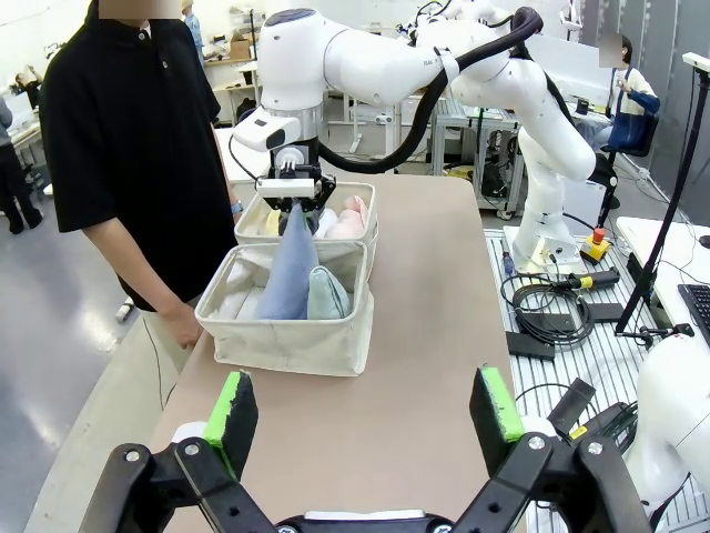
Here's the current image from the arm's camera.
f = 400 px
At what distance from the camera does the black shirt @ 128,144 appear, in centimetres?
Approximately 64.7 cm.

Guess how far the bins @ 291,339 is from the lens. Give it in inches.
Approximately 25.1 in.

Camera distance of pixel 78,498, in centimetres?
120.6 cm, roughly.

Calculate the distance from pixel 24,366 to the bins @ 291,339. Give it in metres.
2.169 m

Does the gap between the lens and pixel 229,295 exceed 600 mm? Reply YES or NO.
YES

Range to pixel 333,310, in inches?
The depth is 23.8 in.

